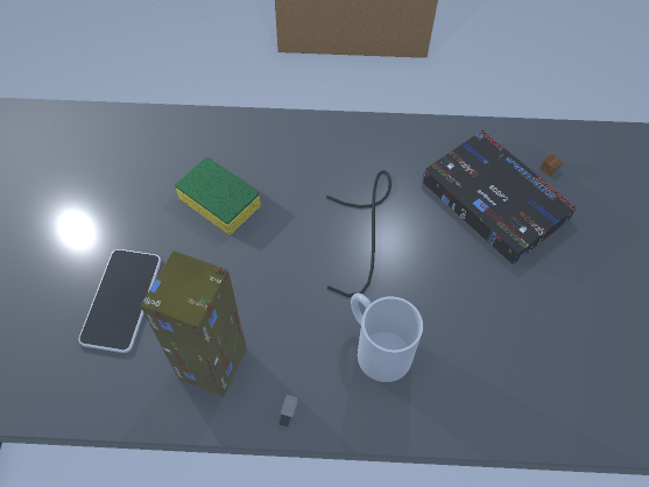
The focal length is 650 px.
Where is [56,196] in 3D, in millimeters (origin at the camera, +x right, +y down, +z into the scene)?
(-418, -74, 1016)

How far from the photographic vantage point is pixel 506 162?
3.342 feet

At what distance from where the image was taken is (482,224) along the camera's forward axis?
0.965 metres

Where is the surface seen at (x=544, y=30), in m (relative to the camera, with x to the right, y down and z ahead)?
(0.838, -0.809, 2.509)

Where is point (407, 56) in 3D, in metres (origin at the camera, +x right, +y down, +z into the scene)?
(0.304, -0.688, 2.419)

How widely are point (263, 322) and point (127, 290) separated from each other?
200 mm

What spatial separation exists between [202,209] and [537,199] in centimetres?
50.3

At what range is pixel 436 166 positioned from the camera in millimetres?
1014

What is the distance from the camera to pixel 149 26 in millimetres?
2501

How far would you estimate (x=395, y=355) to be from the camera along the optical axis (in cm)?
78.6

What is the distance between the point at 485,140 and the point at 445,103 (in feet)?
4.334

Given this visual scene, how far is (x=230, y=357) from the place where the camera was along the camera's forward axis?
817 millimetres

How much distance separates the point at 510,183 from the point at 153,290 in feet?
1.892

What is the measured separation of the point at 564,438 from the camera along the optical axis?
0.828 metres

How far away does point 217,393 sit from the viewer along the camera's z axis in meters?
0.847

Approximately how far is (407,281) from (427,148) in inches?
9.91

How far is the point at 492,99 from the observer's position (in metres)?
2.320

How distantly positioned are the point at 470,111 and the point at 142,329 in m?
1.686
